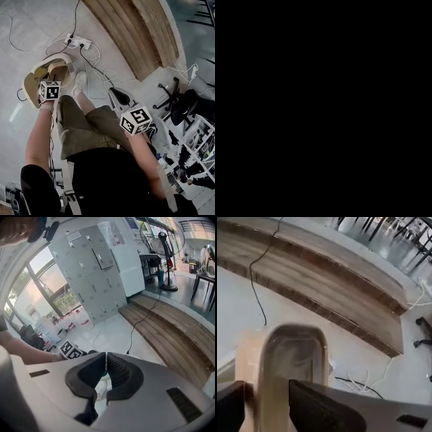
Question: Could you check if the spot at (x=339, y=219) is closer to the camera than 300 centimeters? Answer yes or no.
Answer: yes

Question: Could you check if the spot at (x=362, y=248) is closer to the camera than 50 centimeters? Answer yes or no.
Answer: no

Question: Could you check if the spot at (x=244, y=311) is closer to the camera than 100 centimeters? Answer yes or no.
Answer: yes

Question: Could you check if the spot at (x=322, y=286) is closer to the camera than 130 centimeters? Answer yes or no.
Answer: yes

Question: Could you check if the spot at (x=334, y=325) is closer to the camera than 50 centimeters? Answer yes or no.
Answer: no

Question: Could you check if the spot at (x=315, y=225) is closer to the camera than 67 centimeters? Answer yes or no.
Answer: no

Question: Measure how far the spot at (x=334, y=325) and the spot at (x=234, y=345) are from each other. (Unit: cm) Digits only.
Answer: 62.3

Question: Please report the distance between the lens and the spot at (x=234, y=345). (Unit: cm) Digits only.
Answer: 51.6

